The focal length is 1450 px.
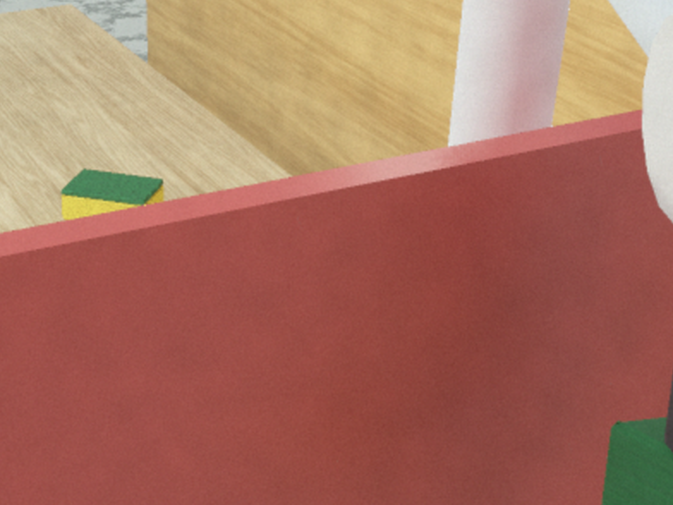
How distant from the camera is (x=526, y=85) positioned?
35.95 inches

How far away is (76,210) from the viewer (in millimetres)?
1473

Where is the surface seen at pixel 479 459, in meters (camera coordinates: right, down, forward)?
(0.069, 0.100, 0.716)

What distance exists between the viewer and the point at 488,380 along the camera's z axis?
0.697 m

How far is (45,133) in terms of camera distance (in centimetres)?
169.6

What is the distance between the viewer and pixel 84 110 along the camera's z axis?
69.51 inches

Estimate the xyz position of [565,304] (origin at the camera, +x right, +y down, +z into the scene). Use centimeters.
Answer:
(10.9, 2.5, 70.2)

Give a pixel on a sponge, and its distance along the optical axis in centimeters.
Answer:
(107, 193), 146.4 centimeters

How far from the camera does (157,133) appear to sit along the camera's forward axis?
1.706 meters

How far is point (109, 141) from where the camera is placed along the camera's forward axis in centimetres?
167.7

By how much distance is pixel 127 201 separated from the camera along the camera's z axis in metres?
1.454
